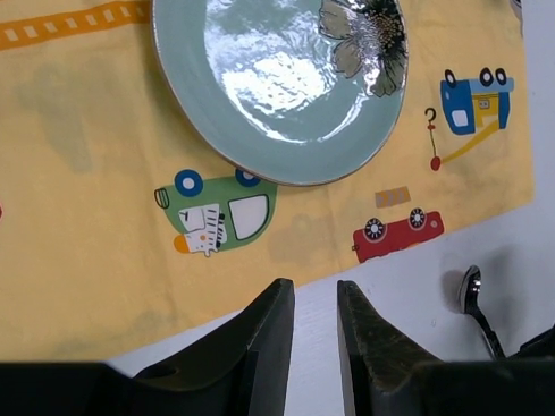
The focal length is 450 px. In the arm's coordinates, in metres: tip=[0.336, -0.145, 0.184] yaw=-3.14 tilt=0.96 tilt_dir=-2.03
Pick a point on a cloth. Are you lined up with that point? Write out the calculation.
Cloth: pixel (81, 270)
Spot straight below the gripper: (181, 251)
Gap right in the image ≈ -0.059 m
Gap up in the image ≈ -0.008 m
Image right, in the arm's axes = (cos(yaw), sin(yaw)) = (cos(-3.14), sin(-3.14)) = (-1.000, -0.002)
Image up, in the arm's axes = (-sin(yaw), cos(yaw)) = (0.002, -1.000)
Move = gap right * image right + gap up * image up = -0.059 * (-1.000, -0.002) + (-0.008) * (0.002, -1.000) = (0.059, 0.008) m
New position = tip + move = (0.336, -0.145) + (0.059, 0.008) = (0.395, -0.137) m
Distance to move = sqrt(0.059^2 + 0.008^2) = 0.060 m
Lined up (within 0.02 m)? 0.060 >= 0.02, so no
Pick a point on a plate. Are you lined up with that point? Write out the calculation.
Plate: pixel (283, 54)
Spot straight below the gripper: (181, 251)
Gap right in the image ≈ 0.071 m
Gap up in the image ≈ 0.138 m
Image right, in the arm's axes = (cos(yaw), sin(yaw)) = (cos(-3.14), sin(-3.14)) = (-1.000, -0.002)
Image up, in the arm's axes = (-sin(yaw), cos(yaw)) = (0.002, -1.000)
Move = gap right * image right + gap up * image up = 0.071 * (-1.000, -0.002) + 0.138 * (0.002, -1.000) = (-0.071, -0.138) m
New position = tip + move = (0.336, -0.145) + (-0.071, -0.138) = (0.265, -0.283) m
Distance to move = sqrt((-0.071)^2 + (-0.138)^2) = 0.155 m
Lined up (within 0.02 m)? 0.155 >= 0.02, so no
